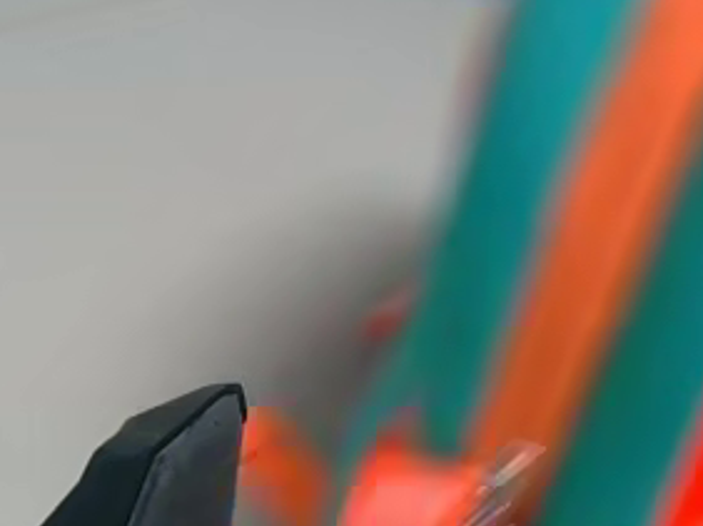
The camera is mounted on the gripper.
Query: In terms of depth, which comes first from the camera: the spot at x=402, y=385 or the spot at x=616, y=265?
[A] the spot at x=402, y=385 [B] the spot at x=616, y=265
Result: [B] the spot at x=616, y=265
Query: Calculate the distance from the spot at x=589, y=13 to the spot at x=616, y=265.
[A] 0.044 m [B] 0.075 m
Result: [A] 0.044 m
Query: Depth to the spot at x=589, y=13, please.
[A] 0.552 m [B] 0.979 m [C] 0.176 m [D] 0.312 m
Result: [C] 0.176 m
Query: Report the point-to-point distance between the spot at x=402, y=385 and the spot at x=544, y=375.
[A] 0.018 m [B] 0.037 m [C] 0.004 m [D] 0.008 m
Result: [B] 0.037 m
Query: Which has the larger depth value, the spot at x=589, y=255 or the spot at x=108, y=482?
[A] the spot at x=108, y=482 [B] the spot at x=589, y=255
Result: [B] the spot at x=589, y=255
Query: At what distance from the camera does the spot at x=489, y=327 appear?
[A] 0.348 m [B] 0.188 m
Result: [B] 0.188 m
